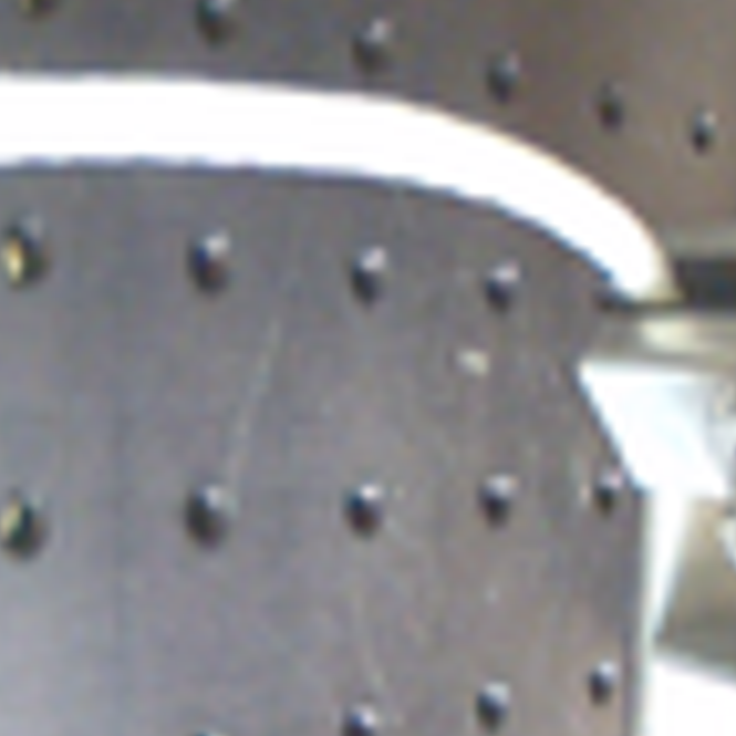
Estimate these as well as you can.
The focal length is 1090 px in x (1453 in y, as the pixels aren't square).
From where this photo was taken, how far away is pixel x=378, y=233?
Pixel x=378, y=233 has a depth from the camera of 14.9 centimeters.
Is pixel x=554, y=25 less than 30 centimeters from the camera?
Yes
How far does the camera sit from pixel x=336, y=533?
From the lens, pixel x=336, y=533 is about 14.6 centimeters away.
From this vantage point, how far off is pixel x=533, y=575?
Pixel x=533, y=575 appears at a camera distance of 16.6 centimeters.
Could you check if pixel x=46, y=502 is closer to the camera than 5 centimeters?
No
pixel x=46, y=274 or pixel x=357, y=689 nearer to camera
Of pixel x=46, y=274 and pixel x=357, y=689, the camera is closer to pixel x=46, y=274.
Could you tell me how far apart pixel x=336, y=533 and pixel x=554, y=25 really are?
Pixel x=336, y=533 and pixel x=554, y=25 sit about 7.0 centimeters from each other.
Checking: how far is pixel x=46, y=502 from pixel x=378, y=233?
The straight-line distance between pixel x=46, y=502 and pixel x=378, y=233 is 5.3 centimeters.
